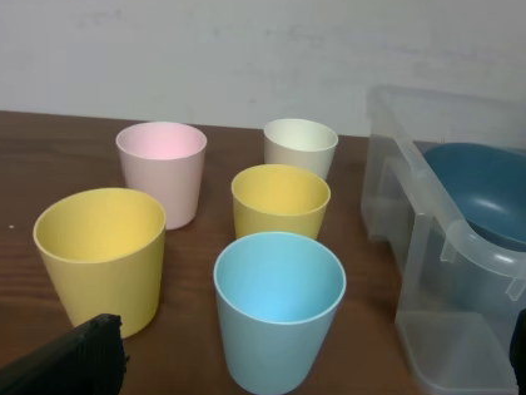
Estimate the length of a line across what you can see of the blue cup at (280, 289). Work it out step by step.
Real size ≈ 10.0 cm
Edge pixels: (272, 232), (296, 388)
Size in the image = sqrt((296 - 272)^2 + (388 - 232)^2) = 158 px
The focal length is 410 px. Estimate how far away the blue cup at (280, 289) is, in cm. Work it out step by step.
Depth = focal length * real size / size in the image = 410 * 10.0 / 158 = 25.9 cm
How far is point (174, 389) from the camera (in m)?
0.253
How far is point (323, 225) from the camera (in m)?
0.428
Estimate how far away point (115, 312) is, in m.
0.257
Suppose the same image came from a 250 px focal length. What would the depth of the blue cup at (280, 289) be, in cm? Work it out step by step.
Depth = focal length * real size / size in the image = 250 * 10.0 / 158 = 15.8 cm
